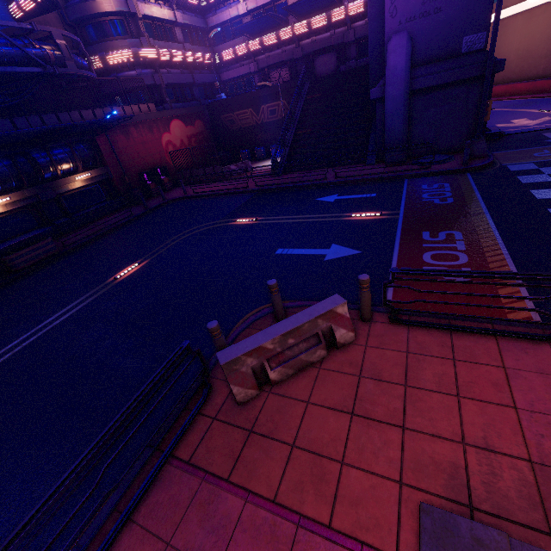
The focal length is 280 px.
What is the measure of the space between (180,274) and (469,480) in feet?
29.9

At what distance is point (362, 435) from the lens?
12.7 ft

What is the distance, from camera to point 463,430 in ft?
12.0

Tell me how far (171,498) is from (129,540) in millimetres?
571

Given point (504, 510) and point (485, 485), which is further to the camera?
point (485, 485)

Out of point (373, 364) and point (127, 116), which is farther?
point (127, 116)

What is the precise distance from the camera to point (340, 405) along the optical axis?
4312 millimetres

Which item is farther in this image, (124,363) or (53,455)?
(124,363)

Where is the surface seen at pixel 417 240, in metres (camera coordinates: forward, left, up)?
(8.52, -4.38, 1.08)

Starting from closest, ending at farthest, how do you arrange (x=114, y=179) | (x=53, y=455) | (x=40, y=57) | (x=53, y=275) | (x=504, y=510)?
1. (x=504, y=510)
2. (x=53, y=455)
3. (x=53, y=275)
4. (x=40, y=57)
5. (x=114, y=179)

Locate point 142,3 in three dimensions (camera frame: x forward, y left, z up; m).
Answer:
(22.27, 10.75, 21.95)

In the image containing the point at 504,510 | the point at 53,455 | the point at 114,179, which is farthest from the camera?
the point at 114,179

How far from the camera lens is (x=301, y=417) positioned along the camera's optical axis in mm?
4273

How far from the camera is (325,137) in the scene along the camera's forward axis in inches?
805

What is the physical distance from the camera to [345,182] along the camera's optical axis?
15.4 meters

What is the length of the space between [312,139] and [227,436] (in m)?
21.5

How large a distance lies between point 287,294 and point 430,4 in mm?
16535

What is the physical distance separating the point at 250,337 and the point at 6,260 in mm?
14777

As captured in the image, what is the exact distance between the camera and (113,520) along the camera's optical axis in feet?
11.8

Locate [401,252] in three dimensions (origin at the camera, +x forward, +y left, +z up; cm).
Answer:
(811, -371, 67)

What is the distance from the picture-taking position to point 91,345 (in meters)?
7.31

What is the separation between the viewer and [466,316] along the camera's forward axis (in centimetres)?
487

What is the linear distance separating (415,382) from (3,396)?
8.74 m
